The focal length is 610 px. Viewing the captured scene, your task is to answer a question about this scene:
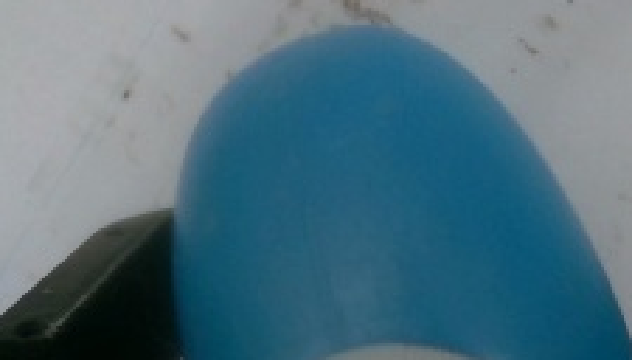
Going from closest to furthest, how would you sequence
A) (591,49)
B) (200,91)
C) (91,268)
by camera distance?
(91,268) < (591,49) < (200,91)

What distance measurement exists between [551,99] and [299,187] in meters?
0.172

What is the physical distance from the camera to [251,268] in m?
0.054

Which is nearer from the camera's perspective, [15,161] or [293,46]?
[293,46]

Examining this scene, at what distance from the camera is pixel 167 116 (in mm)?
240

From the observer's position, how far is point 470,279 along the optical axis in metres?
0.052

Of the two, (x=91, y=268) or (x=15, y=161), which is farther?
(x=15, y=161)

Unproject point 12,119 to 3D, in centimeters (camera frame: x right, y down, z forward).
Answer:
(-12.0, -2.4, 25.3)

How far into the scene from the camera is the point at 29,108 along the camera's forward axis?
0.824ft

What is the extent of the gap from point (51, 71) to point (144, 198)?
0.198ft

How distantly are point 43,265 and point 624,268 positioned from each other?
22.8 cm

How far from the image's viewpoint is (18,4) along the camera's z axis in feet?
0.813

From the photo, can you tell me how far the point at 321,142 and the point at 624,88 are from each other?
17.7cm

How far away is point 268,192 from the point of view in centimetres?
6.5

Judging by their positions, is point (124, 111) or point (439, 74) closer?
point (439, 74)

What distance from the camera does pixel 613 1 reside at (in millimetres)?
203

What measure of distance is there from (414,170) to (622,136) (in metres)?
0.175

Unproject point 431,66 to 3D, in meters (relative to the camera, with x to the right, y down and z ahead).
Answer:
(0.014, -0.014, 0.073)

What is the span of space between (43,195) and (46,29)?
6.5 centimetres

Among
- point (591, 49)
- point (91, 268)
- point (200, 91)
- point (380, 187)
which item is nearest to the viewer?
point (380, 187)

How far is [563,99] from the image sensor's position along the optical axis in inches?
8.25

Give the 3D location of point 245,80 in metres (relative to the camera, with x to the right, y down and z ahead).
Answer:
(-0.007, -0.010, 0.066)

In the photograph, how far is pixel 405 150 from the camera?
0.207ft
